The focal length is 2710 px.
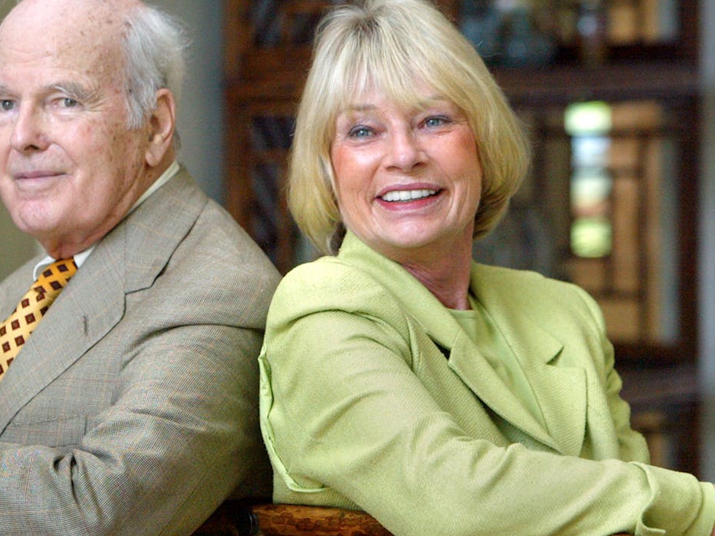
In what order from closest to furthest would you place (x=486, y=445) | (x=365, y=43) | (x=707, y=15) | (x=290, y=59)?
1. (x=486, y=445)
2. (x=365, y=43)
3. (x=290, y=59)
4. (x=707, y=15)

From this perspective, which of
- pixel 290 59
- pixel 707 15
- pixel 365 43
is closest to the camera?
pixel 365 43

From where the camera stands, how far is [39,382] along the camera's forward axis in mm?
3531

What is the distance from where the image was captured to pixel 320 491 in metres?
3.24

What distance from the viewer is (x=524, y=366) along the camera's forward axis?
143 inches

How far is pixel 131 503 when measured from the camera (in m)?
3.10

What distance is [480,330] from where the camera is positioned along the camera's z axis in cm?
372

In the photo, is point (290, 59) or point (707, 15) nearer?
point (290, 59)

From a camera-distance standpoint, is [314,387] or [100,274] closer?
[314,387]

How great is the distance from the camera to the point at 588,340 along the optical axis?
3868 millimetres

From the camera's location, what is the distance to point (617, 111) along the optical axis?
10.1 m

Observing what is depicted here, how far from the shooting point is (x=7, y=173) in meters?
3.86

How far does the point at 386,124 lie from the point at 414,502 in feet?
2.34

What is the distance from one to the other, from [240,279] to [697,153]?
5249mm

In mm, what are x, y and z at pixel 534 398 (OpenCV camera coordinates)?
(233, 172, 3580)

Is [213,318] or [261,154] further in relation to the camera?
[261,154]

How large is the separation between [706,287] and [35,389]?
6.10 metres

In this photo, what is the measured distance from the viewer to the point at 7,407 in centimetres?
355

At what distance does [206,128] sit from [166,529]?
4.82 m

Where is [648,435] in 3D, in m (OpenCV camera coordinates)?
(0.90, 0.52, 8.42)

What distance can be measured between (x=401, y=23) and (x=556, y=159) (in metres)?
5.71

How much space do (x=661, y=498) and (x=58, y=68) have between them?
1.26 metres

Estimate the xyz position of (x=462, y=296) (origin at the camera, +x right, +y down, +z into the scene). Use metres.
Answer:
(0.15, 0.04, 3.77)
